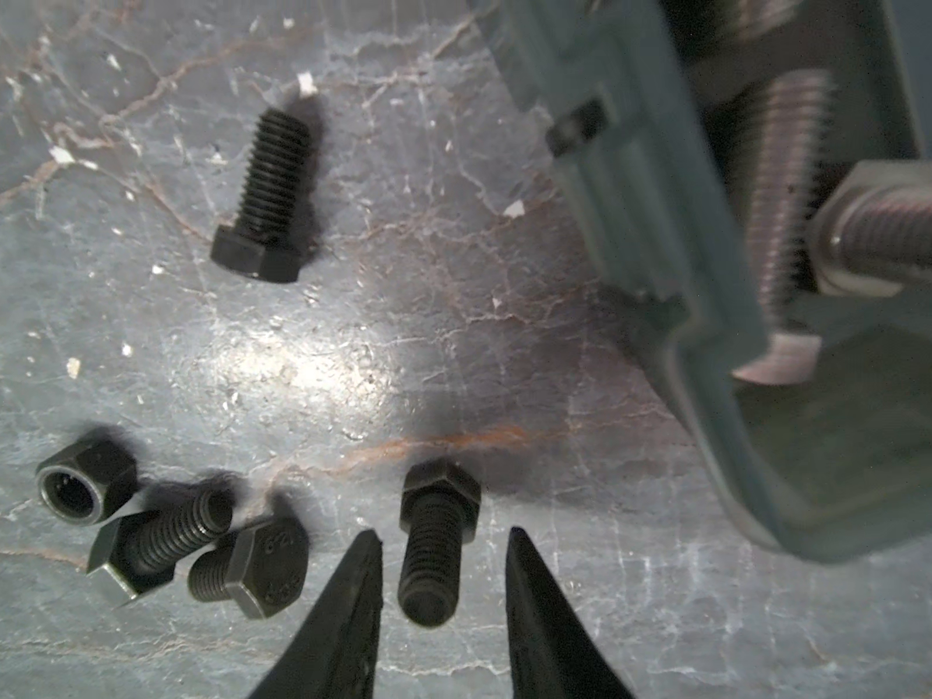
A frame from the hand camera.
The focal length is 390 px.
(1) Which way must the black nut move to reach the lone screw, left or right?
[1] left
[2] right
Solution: [2]
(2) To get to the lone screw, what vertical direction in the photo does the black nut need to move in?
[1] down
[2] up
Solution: [2]
